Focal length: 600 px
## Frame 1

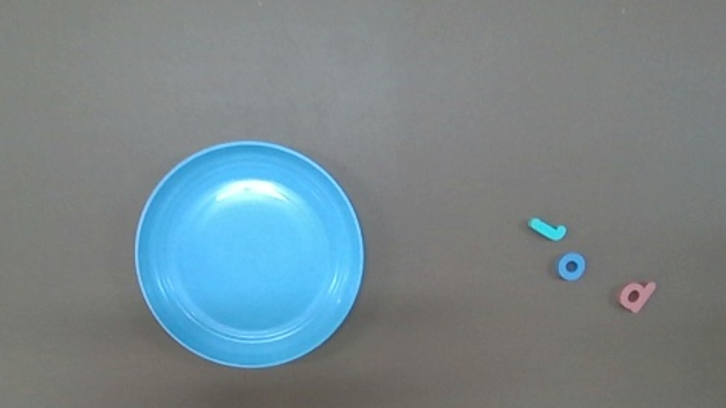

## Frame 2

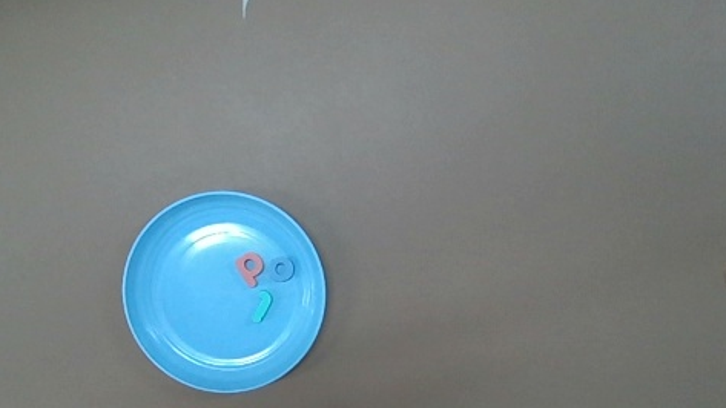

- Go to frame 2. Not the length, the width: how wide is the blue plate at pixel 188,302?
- 0.198 metres or so.
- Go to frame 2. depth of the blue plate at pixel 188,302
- About 0.597 metres.
